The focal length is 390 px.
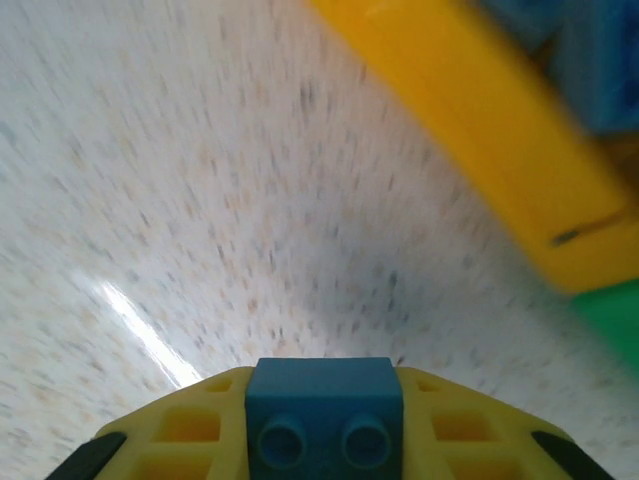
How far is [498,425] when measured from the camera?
6.3 cm

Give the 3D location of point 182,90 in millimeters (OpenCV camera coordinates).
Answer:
(-51, -56, 143)

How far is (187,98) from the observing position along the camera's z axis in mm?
143

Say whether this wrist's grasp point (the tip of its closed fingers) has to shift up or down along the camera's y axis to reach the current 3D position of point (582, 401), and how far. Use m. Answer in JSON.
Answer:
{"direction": "down", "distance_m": 0.021}

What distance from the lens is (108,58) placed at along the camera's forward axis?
5.69 inches

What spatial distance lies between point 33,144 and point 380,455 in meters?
0.164

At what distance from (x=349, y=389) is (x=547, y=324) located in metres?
0.098

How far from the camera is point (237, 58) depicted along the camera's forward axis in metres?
0.141

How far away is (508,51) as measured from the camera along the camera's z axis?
92mm

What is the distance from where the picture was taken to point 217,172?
5.62 inches

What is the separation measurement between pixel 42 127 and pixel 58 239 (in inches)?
1.69

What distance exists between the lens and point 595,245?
3.74 inches

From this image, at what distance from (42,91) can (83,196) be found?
0.043 metres

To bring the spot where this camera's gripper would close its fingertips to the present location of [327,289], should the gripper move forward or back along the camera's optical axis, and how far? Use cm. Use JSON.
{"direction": "forward", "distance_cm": 4.8}

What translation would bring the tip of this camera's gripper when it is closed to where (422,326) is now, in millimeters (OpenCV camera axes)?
(35, -5, 46)

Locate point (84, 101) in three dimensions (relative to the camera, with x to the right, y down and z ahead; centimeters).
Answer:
(-8.9, -5.4, 14.6)

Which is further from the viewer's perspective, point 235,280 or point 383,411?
point 235,280

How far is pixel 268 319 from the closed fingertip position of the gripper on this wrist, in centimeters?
5.5

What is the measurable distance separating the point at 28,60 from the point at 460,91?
15.7 cm

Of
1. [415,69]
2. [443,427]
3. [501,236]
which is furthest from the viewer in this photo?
[501,236]

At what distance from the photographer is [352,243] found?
14.0 cm

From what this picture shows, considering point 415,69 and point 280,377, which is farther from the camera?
point 415,69

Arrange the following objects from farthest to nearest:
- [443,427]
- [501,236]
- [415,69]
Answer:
[501,236] → [415,69] → [443,427]

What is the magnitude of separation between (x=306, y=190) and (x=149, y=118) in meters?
0.064

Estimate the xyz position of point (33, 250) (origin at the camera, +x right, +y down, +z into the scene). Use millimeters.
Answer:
(-111, 2, 149)

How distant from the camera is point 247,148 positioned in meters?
0.142
